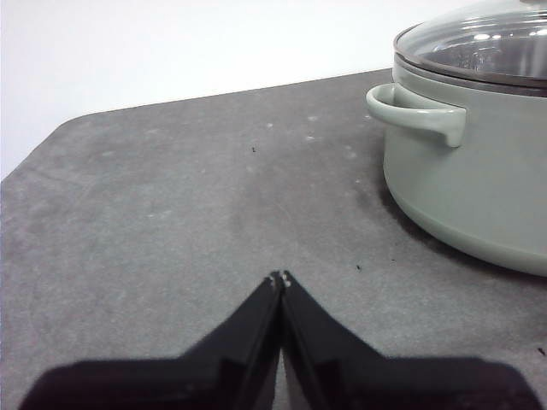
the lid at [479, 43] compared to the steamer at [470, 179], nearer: The steamer
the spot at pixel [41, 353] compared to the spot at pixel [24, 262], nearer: The spot at pixel [41, 353]
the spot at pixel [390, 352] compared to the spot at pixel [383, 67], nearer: The spot at pixel [390, 352]
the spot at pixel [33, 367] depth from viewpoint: 26 centimeters
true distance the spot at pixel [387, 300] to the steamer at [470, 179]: 10 centimeters
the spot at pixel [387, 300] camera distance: 27 centimeters
